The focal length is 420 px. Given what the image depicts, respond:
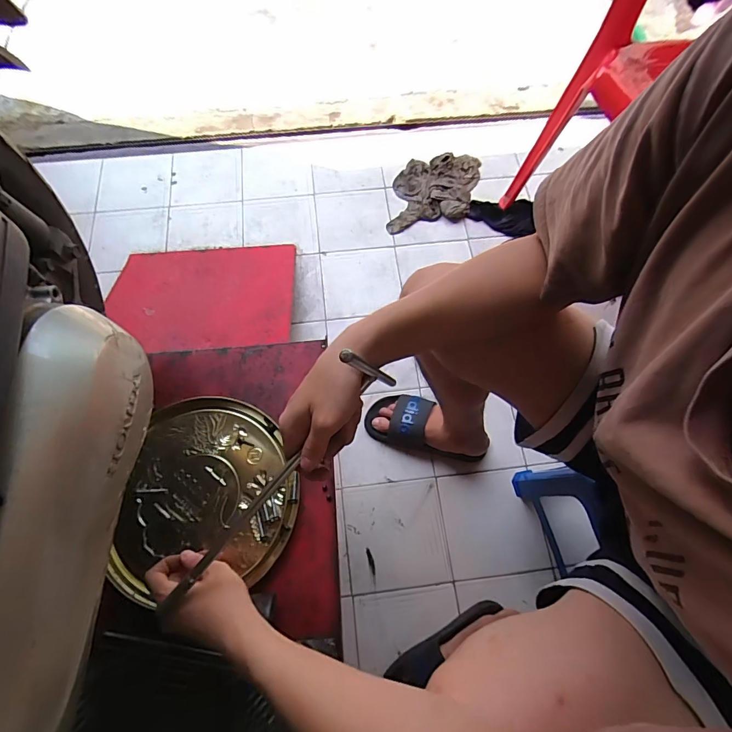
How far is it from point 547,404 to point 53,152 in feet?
5.10

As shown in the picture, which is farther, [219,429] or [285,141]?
[285,141]

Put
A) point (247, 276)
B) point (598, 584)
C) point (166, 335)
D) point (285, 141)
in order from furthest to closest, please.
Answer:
1. point (285, 141)
2. point (247, 276)
3. point (166, 335)
4. point (598, 584)

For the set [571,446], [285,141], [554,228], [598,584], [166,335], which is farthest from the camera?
[285,141]

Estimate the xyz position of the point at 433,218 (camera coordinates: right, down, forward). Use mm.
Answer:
(183, -399, 1123)

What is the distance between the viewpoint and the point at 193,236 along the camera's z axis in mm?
1118

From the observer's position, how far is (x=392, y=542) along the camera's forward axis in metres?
0.84

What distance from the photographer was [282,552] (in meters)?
0.53

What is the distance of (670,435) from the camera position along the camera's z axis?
0.24 metres

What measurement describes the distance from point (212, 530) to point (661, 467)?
497mm

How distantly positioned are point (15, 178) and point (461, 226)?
94.1 cm

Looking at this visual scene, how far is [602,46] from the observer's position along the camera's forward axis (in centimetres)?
78.5

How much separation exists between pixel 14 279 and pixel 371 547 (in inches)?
29.46

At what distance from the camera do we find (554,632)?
38.0 cm

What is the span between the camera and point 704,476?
0.22 meters

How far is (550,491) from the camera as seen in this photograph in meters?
0.76

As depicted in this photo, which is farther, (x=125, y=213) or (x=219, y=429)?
(x=125, y=213)

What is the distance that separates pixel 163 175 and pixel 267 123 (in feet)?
1.20

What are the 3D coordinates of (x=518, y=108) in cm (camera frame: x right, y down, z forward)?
(49.0, -83.0, 134.0)

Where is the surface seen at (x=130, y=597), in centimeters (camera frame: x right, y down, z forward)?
(-29.0, 28.4, 51.1)

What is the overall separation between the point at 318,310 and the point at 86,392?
758 mm

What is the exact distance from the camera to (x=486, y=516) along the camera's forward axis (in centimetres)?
86.5

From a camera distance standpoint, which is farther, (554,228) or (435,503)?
(435,503)
